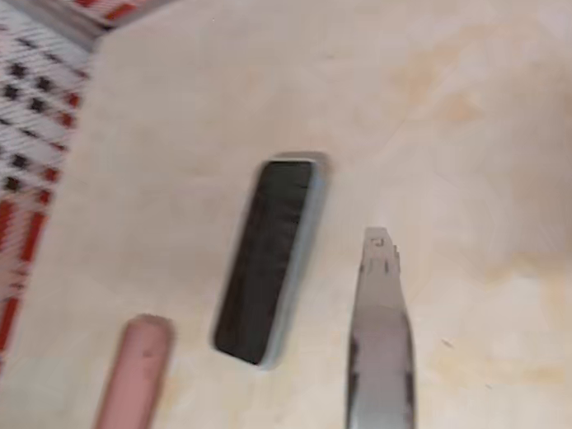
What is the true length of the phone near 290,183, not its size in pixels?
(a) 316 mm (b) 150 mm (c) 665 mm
(b) 150 mm
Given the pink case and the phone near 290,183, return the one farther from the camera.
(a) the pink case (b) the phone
(a) the pink case
